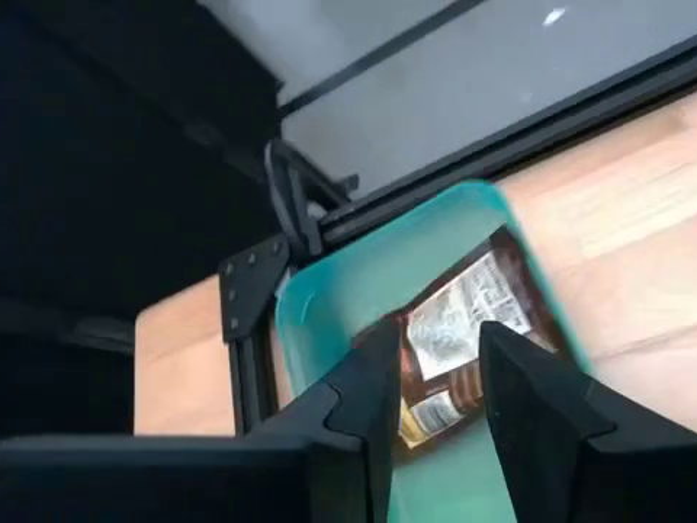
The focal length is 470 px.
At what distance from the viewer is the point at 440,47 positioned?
1.39 m

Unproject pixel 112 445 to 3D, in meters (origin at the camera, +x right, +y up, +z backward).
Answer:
(-0.018, -0.014, -0.037)

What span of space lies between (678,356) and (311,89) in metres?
1.58

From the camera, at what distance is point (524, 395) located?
73 mm

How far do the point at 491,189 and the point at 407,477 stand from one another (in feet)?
0.48

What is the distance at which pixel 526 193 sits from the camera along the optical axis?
10.14 inches

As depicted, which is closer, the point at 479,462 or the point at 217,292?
the point at 479,462

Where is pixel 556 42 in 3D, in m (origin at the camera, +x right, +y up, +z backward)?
(0.548, 0.575, -1.187)

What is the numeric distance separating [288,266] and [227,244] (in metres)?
0.94

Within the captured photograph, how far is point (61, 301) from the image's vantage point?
81.0cm

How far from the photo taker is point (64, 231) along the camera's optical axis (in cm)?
85.1

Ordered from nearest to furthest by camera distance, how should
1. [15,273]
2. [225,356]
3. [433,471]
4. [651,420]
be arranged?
[651,420], [433,471], [225,356], [15,273]

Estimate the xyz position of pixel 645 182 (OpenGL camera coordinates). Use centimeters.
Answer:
(15.2, 4.1, -22.6)

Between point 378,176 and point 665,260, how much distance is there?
1.17 metres

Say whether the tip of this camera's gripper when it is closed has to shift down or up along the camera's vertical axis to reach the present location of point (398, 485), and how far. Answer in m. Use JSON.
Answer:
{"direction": "down", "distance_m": 0.092}

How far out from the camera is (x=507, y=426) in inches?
3.24

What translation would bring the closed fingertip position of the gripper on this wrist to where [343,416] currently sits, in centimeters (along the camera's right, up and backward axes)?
(-2.1, -0.1, 4.4)

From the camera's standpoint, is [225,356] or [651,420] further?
[225,356]

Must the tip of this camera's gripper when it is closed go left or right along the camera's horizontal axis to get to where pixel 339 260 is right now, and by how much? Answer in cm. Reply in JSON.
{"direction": "left", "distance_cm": 2.5}

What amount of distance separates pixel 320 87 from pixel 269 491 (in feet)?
5.51

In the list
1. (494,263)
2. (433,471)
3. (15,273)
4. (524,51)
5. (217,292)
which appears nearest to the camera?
(494,263)

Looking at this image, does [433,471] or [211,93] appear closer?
[433,471]

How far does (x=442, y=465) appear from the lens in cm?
22.2

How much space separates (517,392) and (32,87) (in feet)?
3.41

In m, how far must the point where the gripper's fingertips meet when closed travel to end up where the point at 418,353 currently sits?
0.12

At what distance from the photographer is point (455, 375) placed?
0.21 metres

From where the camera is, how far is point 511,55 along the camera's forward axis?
49.06 inches
